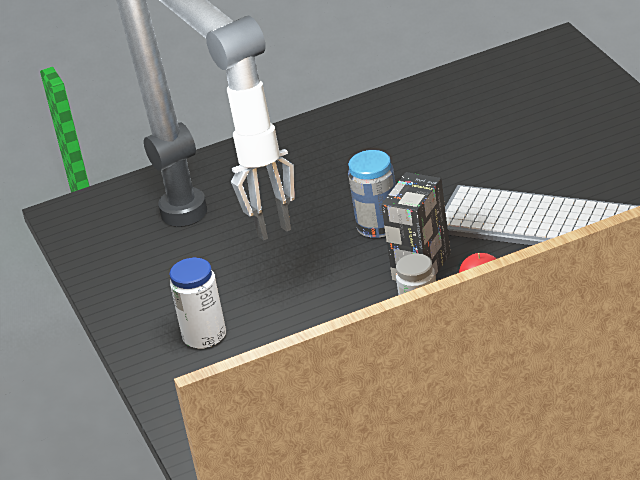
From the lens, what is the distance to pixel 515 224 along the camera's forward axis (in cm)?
335.8

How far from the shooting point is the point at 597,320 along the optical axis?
2.768 m

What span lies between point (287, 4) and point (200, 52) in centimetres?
33.5

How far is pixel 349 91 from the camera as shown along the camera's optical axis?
547.5 cm

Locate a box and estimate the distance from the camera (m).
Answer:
(416, 220), 3.203 m

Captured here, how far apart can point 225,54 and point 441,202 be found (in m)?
0.474

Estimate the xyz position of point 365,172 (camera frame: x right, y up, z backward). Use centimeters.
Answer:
(7.6, 11.3, -333.0)

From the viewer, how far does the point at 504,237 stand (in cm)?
334.3

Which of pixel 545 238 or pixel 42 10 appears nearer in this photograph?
pixel 545 238

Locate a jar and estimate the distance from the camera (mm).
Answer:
(197, 303), 3170 mm

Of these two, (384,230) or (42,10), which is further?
(42,10)

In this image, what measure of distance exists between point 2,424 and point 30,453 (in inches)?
5.31

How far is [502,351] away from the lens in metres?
2.727

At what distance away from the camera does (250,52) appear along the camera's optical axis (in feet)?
10.020

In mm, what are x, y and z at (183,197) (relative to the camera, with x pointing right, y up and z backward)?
(-240, 75, -3501)

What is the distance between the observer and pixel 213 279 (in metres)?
3.178

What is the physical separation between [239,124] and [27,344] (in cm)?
179.5

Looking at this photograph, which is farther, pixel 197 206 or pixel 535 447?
pixel 197 206

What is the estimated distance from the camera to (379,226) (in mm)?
3388
